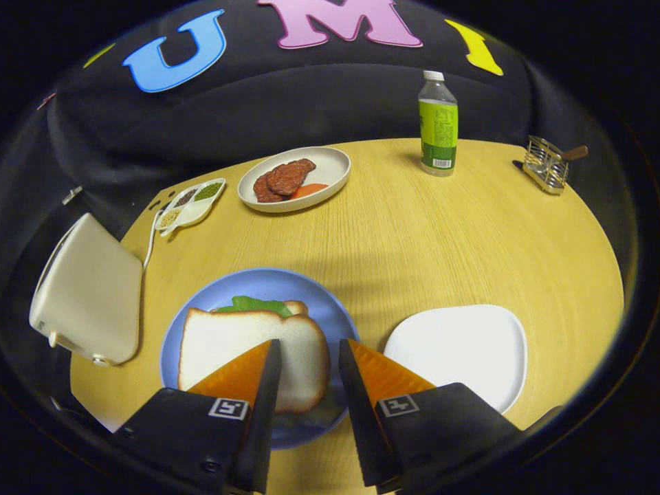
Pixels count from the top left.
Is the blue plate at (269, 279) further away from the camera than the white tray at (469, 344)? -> Yep
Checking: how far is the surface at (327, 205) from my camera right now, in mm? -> Roughly 323 mm.
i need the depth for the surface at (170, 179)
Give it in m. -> Roughly 0.584 m from the viewpoint.
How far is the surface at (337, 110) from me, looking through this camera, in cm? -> Somewhere near 44.0 cm.
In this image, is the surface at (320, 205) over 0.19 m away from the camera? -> Yep
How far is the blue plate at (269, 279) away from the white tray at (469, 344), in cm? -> I get 20.0 cm.
